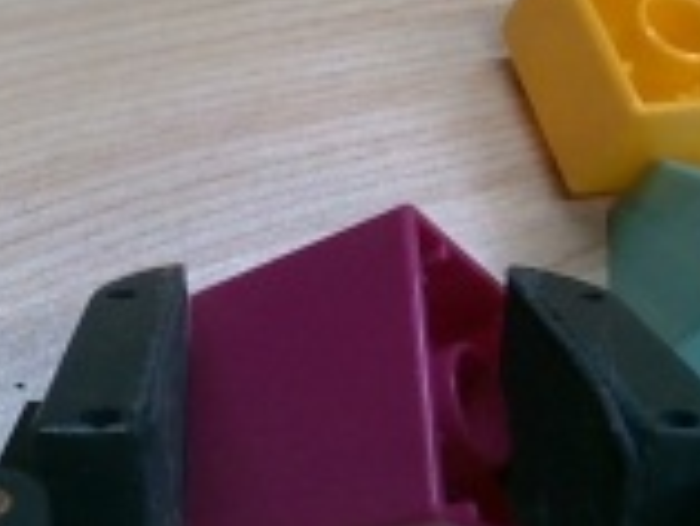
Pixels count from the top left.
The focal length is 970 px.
What distance separates the orange brick seen at (662, 51) from the camera? No need to be exact.
Answer:
approx. 136 mm
What's the distance to pixel (688, 345) from the camera position? No need to be exact.
Answer:
approx. 118 mm
If you measured from the camera, how much farther would pixel (510, 82) be than pixel (86, 510)? No need to be exact.
Answer:
approx. 85 mm
How far from the camera would you say pixel (42, 336) is? No need to be exact.
Answer:
approx. 115 mm
At what distance from the camera does pixel (20, 278) appear? No need to be exact.
Answer:
approx. 118 mm
